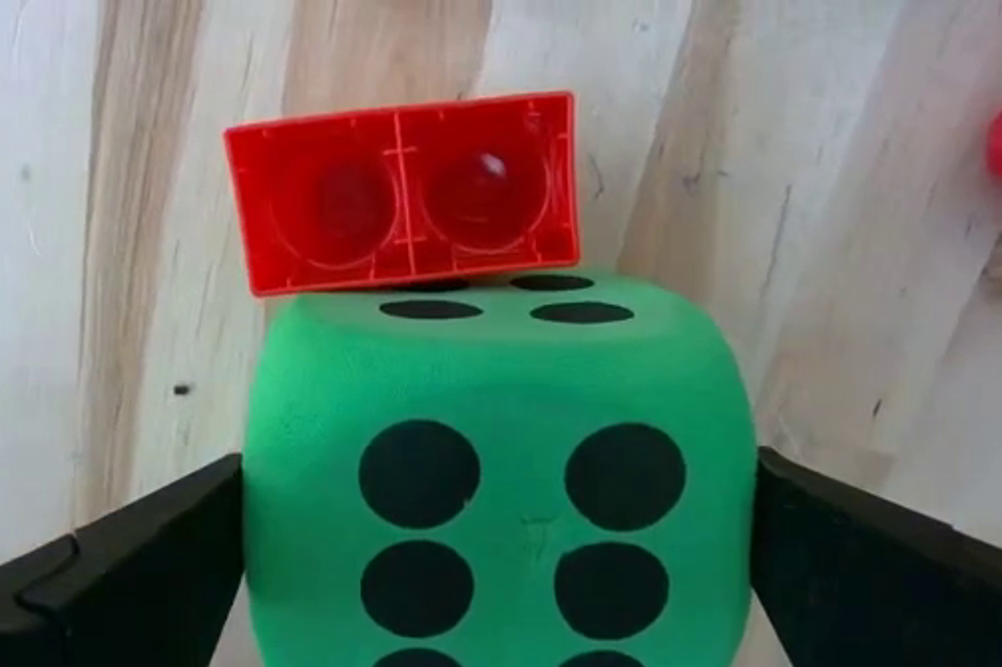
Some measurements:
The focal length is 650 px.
1. Give an estimate of the overall length of the red brick located at (405, 188).
Somewhere around 6.0 centimetres.
2. Now find how far the red brick located at (405, 188) is from the green die located at (502, 498).
That's roughly 5.9 centimetres.
3. Could you figure out which of the red brick located at (405, 188) and the green die located at (502, 498) is farther away?
It would be the red brick.
4. Quick check: the red brick located at (405, 188) wider than 2 centimetres? (Y/N)
Y
